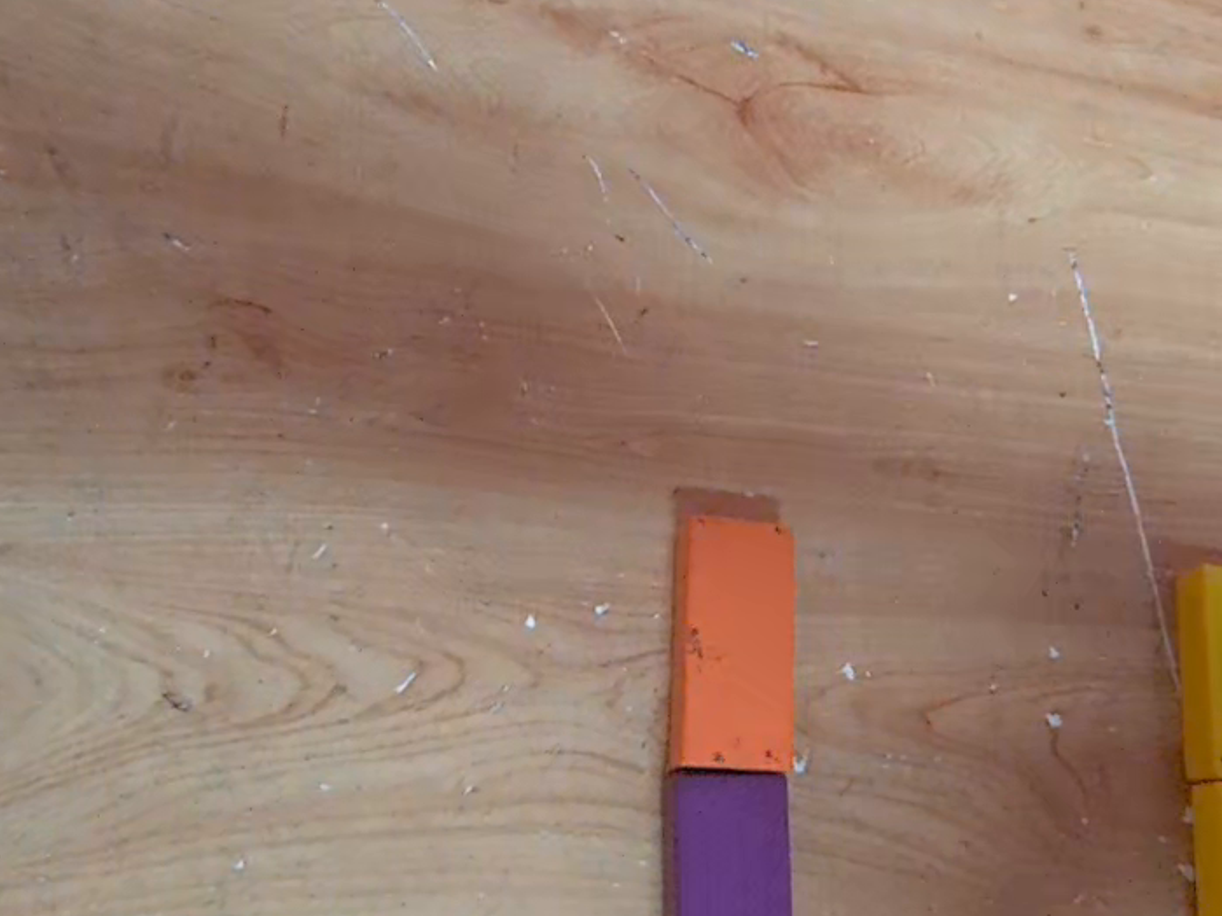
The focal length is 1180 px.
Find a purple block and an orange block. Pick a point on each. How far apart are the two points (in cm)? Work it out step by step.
Purple block: pixel (728, 813), depth ~ 28.6 cm
Orange block: pixel (728, 551), depth ~ 30.6 cm
Gap across the image ~ 5.9 cm
Depth gap = 30.6 - 28.6 = 2.0 cm
Distance = sqrt(gap across the image**2 + depth gap**2) = sqrt(5.9**2 + 2.0**2) = 6.2 cm
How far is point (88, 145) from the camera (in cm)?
29.8
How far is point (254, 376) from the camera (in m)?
0.294
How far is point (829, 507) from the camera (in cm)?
33.4
